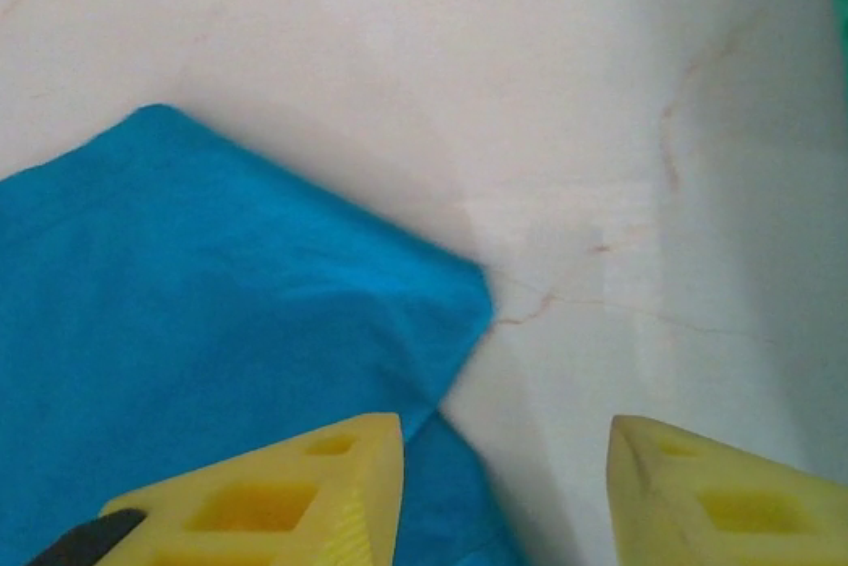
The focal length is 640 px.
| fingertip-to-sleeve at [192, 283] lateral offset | left: 90 mm |
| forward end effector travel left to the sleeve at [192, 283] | 85 mm |
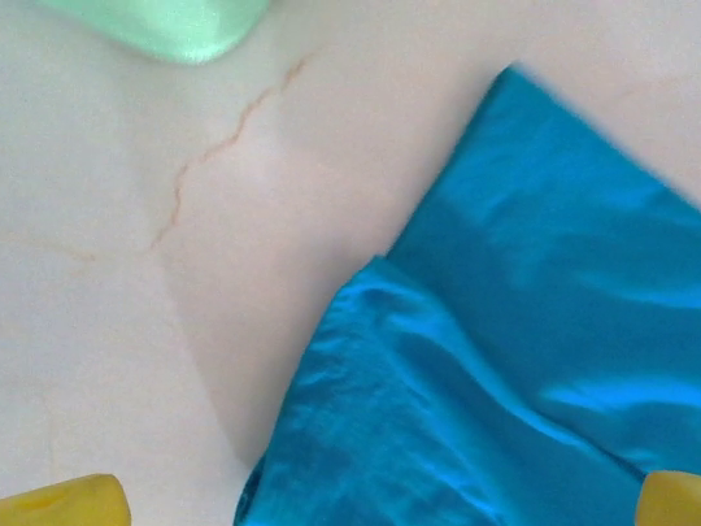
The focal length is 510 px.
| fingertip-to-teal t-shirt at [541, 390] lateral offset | right: 69 mm |
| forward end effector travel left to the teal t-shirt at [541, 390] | 110 mm |
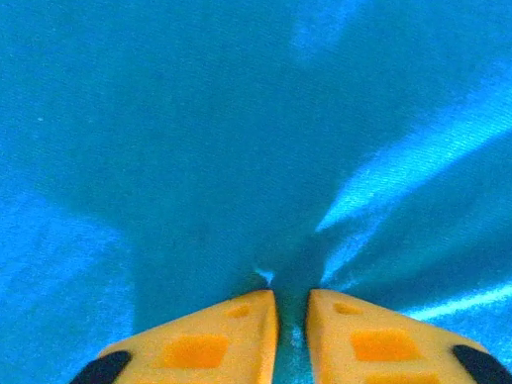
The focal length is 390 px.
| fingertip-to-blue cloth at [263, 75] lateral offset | left: 6 mm |
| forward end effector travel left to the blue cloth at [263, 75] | 7 mm |
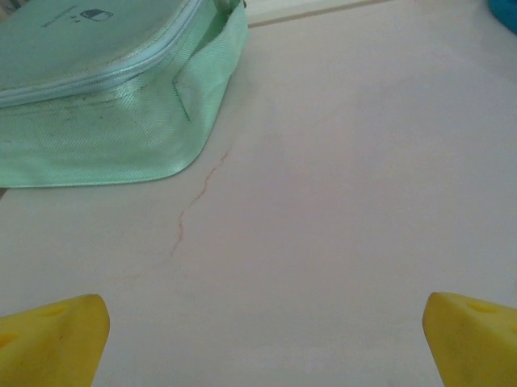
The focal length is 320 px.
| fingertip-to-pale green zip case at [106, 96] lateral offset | left: 93 mm |
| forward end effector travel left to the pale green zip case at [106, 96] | 123 mm |
